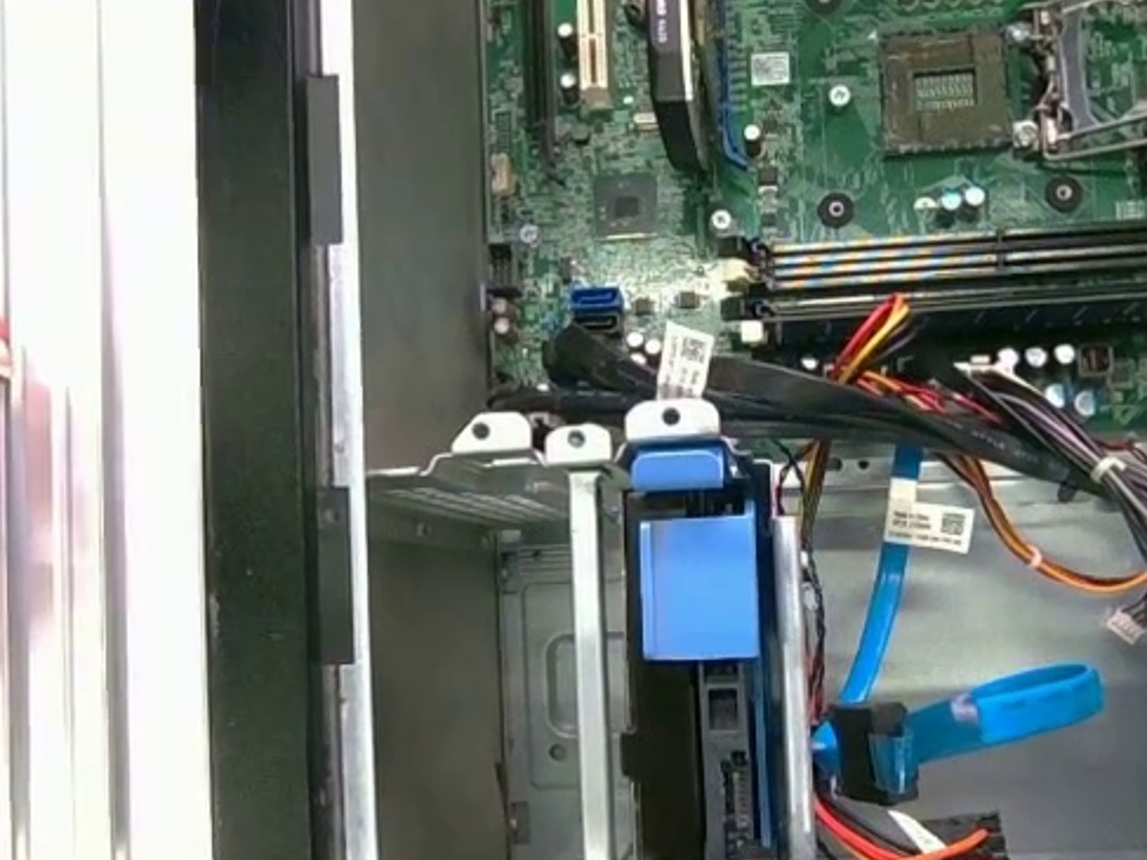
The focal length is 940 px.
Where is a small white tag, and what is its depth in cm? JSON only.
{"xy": [915, 524], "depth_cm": 26.8}
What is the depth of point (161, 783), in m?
0.35
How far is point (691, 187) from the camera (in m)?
0.32
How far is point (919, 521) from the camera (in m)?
0.27
